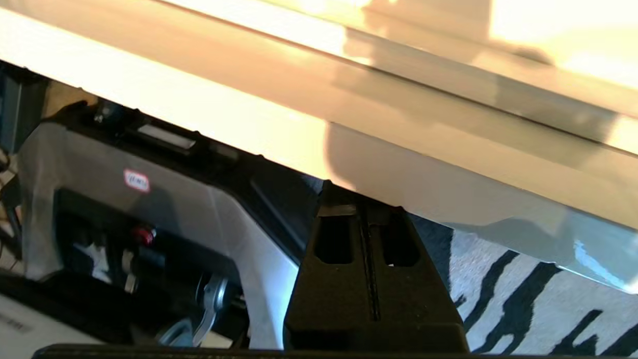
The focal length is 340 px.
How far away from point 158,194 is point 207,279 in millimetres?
124

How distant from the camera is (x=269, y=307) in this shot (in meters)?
0.402

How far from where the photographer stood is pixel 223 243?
38.1 centimetres

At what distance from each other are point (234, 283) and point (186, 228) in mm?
89

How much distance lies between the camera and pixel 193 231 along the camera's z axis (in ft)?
1.269

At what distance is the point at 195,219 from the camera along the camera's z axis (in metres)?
0.376

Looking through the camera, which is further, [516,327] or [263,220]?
[516,327]

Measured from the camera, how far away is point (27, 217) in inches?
18.08

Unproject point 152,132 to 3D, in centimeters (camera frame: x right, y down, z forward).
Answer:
(-18.8, -5.3, 37.6)

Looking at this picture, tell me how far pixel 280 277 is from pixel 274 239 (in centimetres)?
4.9

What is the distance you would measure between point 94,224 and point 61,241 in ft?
0.249

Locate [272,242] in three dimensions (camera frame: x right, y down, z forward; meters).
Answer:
(-0.051, 0.068, 0.364)

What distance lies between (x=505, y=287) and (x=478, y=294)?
0.048m

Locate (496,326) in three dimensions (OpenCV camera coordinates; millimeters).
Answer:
(334, 276, 619)

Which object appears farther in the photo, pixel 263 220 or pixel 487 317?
pixel 487 317

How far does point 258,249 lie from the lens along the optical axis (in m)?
0.370

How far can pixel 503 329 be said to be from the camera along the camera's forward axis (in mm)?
617

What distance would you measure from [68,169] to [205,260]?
196 millimetres

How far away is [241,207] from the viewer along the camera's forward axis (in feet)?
1.136

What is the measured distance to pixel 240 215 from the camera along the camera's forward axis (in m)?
0.352

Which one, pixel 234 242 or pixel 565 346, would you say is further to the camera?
pixel 565 346
